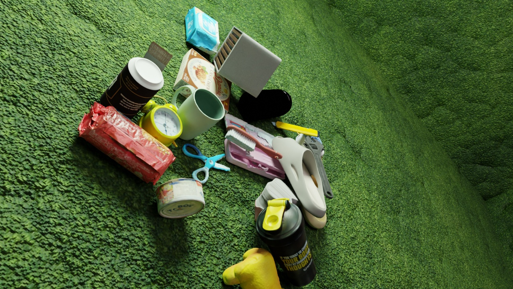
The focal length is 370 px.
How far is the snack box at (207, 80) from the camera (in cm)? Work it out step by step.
Edges: (179, 69), (230, 92)
Physical size across the line of sight ≈ 14.7 cm
Size in pixels = √((230 - 179)² + (92 - 69)²) = 56 px
Distance from the camera = focal length × physical size / size in pixels = 370 × 14.7 / 56 = 97.1 cm
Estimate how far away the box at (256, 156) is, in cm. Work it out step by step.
Edges: (226, 114), (284, 179)
Physical size across the line of sight ≈ 23.1 cm
Size in pixels = √((284 - 226)² + (179 - 114)²) = 87 px
Distance from the camera = focal length × physical size / size in pixels = 370 × 23.1 / 87 = 98.2 cm
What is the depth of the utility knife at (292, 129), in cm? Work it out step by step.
Edges: (272, 123), (318, 134)
Physical size across the line of sight ≈ 14.8 cm
Size in pixels = √((318 - 272)² + (134 - 123)²) = 47 px
Distance from the camera = focal length × physical size / size in pixels = 370 × 14.8 / 47 = 116.5 cm
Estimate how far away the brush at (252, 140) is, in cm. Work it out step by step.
Edges: (226, 127), (281, 158)
Physical size across the line of sight ≈ 15.6 cm
Size in pixels = √((281 - 226)² + (158 - 127)²) = 63 px
Distance from the camera = focal length × physical size / size in pixels = 370 × 15.6 / 63 = 91.6 cm
